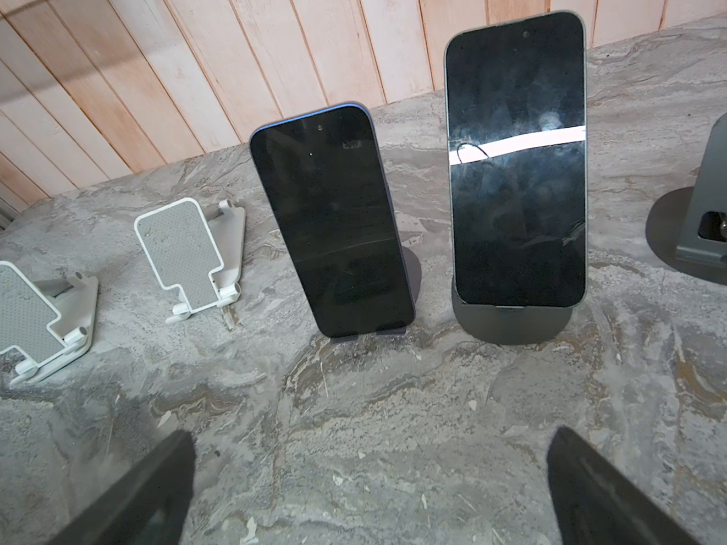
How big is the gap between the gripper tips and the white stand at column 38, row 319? 15.8 in
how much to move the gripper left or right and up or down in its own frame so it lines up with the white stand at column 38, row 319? 12.1 in to the left, 5.2 in down
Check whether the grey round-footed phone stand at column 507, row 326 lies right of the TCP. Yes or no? Yes
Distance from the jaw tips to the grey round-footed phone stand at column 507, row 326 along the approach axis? 5.6 in
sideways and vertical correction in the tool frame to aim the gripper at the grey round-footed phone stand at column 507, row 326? 3.9 in to the right, 3.1 in down
